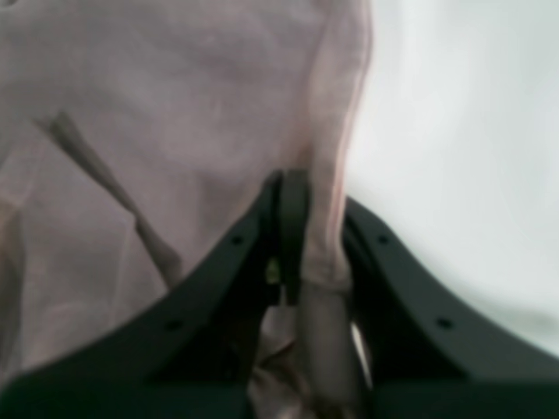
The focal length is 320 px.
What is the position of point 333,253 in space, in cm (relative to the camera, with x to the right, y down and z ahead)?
(1.6, 1.3, 9.1)

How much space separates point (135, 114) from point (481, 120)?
13.8 cm

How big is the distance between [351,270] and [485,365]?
0.045 meters

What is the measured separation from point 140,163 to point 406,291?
123 mm

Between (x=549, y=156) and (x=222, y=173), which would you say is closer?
(x=549, y=156)

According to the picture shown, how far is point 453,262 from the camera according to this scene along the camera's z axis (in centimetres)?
11.1

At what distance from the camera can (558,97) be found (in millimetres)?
93

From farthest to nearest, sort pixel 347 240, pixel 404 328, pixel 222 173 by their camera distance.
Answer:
pixel 222 173
pixel 347 240
pixel 404 328

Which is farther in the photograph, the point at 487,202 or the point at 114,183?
the point at 114,183

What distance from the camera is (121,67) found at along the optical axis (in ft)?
0.480

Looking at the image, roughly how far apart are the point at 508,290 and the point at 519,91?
0.068 m

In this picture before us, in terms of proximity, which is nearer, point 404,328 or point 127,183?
point 404,328

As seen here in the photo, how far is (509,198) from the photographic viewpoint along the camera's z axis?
0.100 meters

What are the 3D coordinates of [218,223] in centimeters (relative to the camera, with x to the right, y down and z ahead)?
(-2.5, 0.6, 13.6)

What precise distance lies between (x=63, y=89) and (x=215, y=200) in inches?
3.52

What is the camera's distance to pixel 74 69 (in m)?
0.153

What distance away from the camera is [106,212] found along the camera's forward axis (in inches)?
5.77

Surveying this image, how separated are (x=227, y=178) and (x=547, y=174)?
115mm

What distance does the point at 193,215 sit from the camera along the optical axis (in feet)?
0.456

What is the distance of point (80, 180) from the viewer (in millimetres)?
151

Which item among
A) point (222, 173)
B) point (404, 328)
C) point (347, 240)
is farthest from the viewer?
point (222, 173)

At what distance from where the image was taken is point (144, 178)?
14.4 cm

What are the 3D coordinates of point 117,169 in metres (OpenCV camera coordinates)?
(-0.070, -0.018, 0.147)
